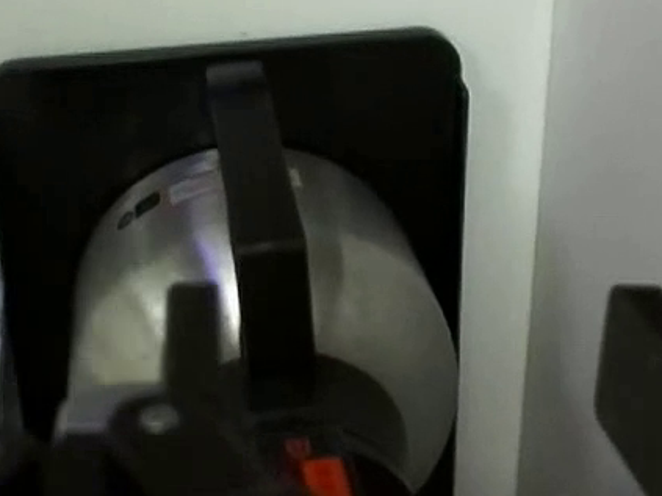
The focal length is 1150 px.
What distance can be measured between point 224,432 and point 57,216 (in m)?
0.415

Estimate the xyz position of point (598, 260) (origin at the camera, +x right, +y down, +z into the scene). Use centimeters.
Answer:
(11.6, 0.5, 52.1)

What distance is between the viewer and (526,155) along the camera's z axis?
57.0cm

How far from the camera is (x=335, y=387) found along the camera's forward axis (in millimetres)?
425

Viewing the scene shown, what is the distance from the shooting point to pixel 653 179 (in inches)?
18.10

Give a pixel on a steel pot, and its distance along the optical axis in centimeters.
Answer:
(357,285), 47.2 centimeters

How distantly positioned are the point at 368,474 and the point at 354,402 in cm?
3.0

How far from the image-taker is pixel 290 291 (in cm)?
37.9

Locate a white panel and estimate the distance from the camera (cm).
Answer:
(631, 140), 47.4 cm

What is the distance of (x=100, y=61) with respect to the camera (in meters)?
0.496

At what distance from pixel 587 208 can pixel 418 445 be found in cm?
13.4

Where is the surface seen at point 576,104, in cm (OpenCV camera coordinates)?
(10.7, -6.4, 52.3)

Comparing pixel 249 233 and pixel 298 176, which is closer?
pixel 249 233

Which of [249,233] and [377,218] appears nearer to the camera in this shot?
[249,233]

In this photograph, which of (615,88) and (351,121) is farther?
(351,121)

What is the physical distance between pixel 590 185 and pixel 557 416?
0.134 m

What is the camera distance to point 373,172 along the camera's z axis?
0.539 m

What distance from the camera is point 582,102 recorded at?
0.515m

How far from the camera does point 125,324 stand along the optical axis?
45.5cm
